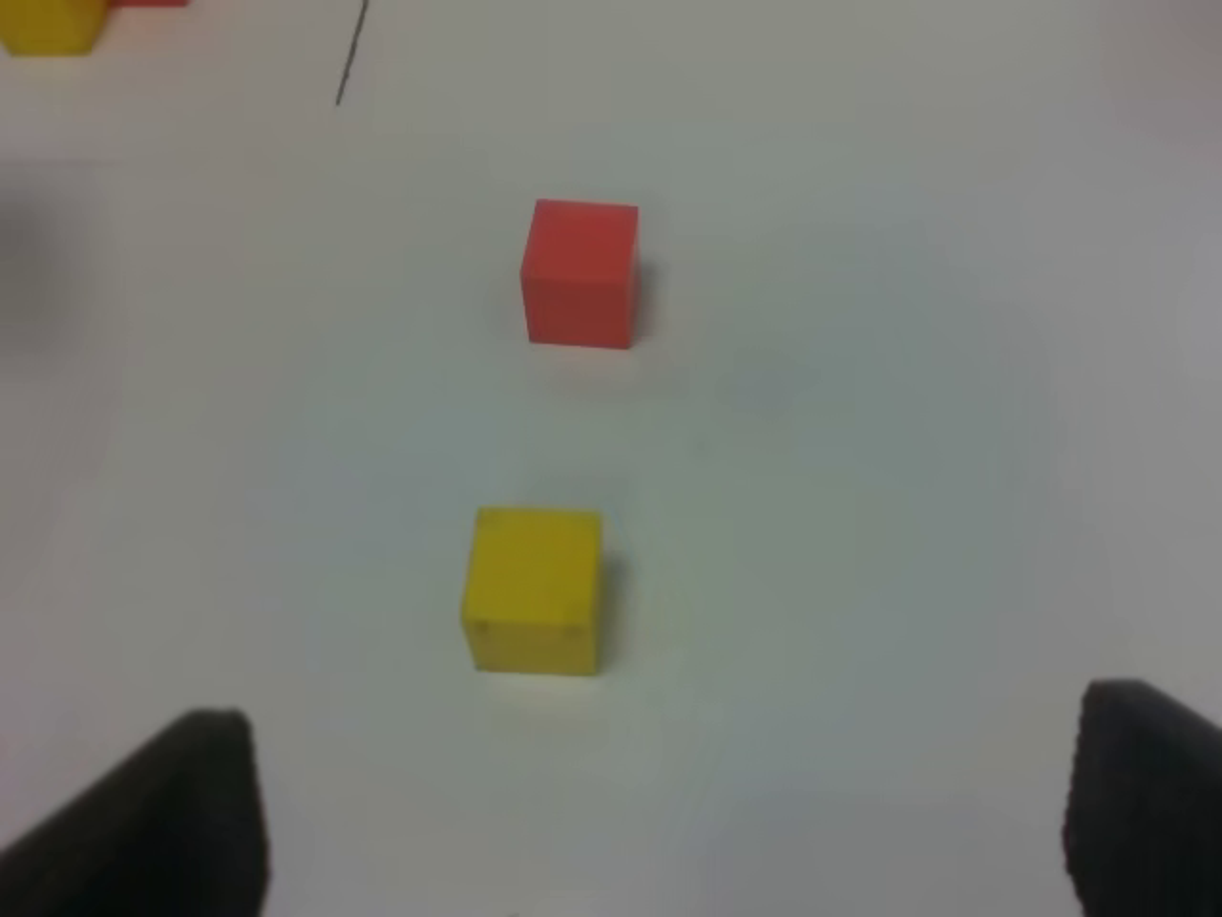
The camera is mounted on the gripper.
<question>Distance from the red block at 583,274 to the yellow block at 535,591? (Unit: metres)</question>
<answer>It's about 0.135 metres.</answer>
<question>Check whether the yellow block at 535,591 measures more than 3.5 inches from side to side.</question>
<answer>no</answer>
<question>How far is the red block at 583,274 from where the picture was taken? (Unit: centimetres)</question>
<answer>About 43.7 centimetres from the camera.</answer>
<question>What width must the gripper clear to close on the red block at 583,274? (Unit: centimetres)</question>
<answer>Somewhere near 4.3 centimetres.</answer>
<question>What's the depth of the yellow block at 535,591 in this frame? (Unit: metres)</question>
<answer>I'd estimate 0.362 metres.</answer>
